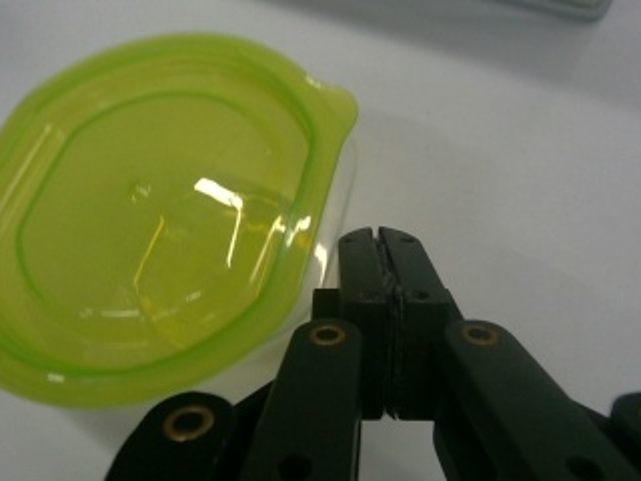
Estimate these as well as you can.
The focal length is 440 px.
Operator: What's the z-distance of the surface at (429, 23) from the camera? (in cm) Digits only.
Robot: 20.1
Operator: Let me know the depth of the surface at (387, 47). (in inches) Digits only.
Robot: 7.9
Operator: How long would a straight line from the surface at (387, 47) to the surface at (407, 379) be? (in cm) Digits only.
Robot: 16.9
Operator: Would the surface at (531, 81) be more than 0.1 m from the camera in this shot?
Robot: yes
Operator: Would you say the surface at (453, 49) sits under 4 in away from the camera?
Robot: no
